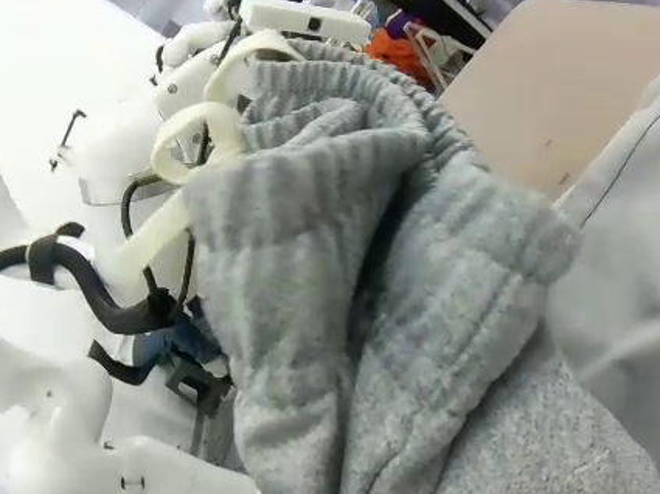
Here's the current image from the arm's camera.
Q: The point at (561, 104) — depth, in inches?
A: Around 18.8in
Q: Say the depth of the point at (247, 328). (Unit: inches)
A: Around 3.8in
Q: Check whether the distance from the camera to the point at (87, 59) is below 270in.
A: Yep
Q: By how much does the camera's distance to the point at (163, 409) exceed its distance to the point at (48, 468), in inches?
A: Around 119.9in
